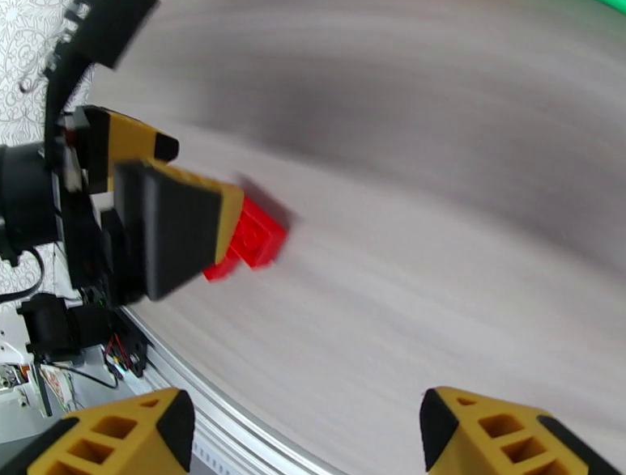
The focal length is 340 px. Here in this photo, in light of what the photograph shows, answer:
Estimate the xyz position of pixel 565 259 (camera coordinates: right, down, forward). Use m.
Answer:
(0.147, 0.012, 0.156)

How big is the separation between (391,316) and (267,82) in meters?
0.201

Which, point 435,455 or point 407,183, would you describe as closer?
point 435,455

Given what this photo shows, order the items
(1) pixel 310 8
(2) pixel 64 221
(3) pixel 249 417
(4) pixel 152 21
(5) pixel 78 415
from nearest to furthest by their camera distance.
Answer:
(5) pixel 78 415
(2) pixel 64 221
(1) pixel 310 8
(3) pixel 249 417
(4) pixel 152 21

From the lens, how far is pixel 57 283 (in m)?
0.566

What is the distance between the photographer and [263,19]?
0.833 ft

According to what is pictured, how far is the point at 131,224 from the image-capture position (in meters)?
0.122

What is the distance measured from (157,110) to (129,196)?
0.272 metres

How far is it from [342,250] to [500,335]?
120 mm

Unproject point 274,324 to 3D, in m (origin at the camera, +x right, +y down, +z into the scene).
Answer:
(-0.031, 0.068, 0.264)

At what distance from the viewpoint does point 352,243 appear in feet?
0.744

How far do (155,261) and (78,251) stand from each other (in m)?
0.040

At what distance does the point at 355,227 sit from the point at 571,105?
16.7cm

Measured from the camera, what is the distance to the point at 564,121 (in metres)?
0.149

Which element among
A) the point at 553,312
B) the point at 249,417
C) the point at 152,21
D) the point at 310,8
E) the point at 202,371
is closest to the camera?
the point at 553,312

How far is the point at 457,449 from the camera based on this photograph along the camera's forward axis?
0.064 m

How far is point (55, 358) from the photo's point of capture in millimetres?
319

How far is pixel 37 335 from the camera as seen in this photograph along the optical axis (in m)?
0.289

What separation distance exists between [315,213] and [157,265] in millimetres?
130

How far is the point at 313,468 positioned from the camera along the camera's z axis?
0.835ft

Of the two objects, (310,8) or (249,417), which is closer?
(310,8)

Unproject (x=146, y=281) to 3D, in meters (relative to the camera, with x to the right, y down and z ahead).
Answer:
(-0.074, 0.019, 0.137)

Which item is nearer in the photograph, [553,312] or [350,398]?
[553,312]
